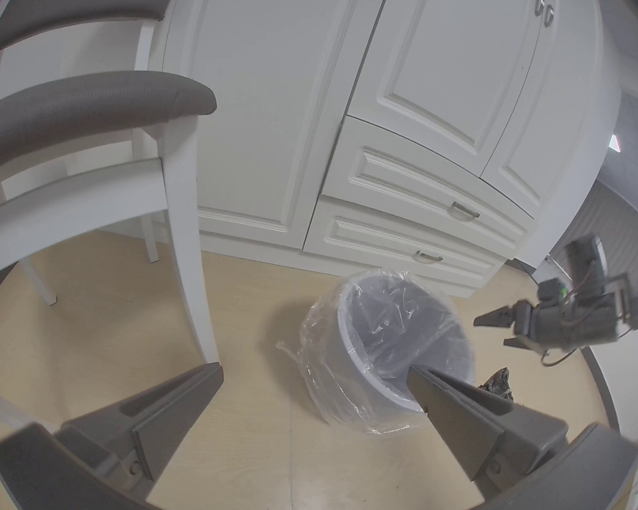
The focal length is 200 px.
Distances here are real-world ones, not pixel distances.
- How far are the point at (263, 217) and the point at (384, 338) from each other? Tell me briefly.
- Around 399 mm.
- i need the depth for the point at (263, 217)
Tell me briefly.
- Estimated at 517 mm.
- What margin of depth does the point at (264, 252) have over the point at (316, 413)? Tell me briefly.
- Approximately 263 mm.
- Give the depth of the point at (410, 208) relative to the camera. Tell me briefly.
- 500 mm.
- the depth at the point at (139, 192)? Tell me briefly.
- Depth: 109 mm.
- Given 140 mm, is the point at (275, 394) nearer the camera than that? (yes/no)
- no
- What is the depth value of the point at (384, 338)? Tell me briefly.
- Close to 342 mm.
- Estimate the distance that separates the point at (316, 413) and the point at (264, 252). Tell me briefly.
- Straight line: 443 mm.
